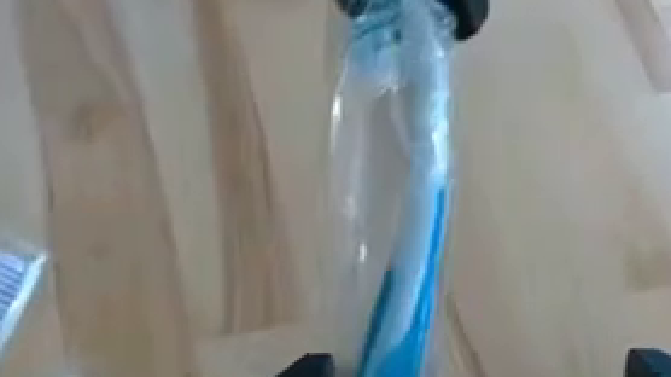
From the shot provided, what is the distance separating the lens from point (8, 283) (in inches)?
10.85

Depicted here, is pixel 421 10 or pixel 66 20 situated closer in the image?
pixel 421 10

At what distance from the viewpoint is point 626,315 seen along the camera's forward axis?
31.6 cm

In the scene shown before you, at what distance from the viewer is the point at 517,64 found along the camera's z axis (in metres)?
0.371

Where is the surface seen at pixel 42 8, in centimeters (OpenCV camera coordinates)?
(-11.9, -7.3, 34.3)

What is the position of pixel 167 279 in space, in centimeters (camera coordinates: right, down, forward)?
(-6.1, 3.4, 29.5)

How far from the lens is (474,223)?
1.070ft

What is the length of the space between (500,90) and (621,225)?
0.083 metres

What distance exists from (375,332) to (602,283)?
0.253 metres

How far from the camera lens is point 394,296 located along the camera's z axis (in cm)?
9.4

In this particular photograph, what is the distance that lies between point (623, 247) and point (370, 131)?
0.264 meters

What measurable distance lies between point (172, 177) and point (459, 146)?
12.1cm

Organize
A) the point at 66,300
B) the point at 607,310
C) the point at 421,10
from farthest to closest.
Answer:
the point at 607,310, the point at 66,300, the point at 421,10

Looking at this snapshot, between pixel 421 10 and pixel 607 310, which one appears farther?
pixel 607 310

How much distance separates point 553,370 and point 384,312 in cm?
22.8

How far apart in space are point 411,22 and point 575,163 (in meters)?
0.266

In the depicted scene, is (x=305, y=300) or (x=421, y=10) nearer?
(x=421, y=10)

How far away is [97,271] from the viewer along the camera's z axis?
293 mm

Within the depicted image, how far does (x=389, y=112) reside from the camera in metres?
0.100

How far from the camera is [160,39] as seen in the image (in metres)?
0.346

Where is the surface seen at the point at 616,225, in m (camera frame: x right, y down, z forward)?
(0.125, 0.016, 0.337)

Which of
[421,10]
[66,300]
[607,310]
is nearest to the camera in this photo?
[421,10]

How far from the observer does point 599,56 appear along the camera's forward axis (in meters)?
0.383
